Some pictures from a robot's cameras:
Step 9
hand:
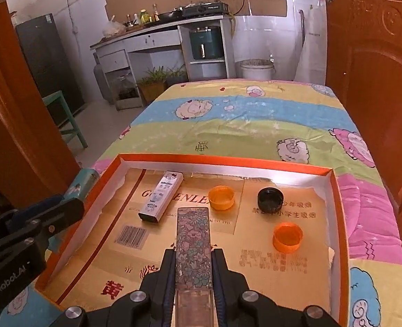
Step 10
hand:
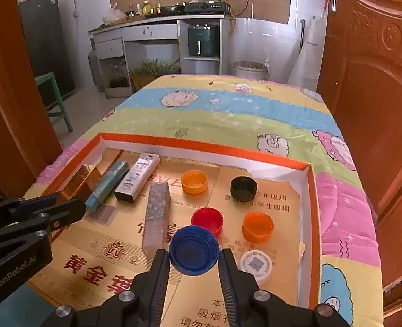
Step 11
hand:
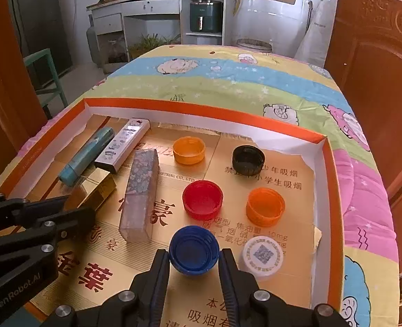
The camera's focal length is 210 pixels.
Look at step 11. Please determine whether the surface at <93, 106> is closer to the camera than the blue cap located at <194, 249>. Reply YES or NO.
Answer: NO
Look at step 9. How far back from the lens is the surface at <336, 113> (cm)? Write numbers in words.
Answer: Forty centimetres
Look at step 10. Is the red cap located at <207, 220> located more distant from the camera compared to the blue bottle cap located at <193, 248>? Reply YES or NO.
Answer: YES
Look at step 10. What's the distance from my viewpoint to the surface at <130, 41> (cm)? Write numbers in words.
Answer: One hundred sixty centimetres
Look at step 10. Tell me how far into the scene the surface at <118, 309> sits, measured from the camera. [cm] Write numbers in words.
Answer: Six centimetres
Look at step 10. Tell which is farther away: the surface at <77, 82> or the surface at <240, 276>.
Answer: The surface at <77, 82>
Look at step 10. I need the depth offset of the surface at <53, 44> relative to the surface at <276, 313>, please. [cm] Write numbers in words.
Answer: One hundred seventy-five centimetres
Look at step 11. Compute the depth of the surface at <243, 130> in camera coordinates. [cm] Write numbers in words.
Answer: Twenty-two centimetres
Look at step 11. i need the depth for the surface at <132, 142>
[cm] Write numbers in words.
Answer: Twenty-one centimetres
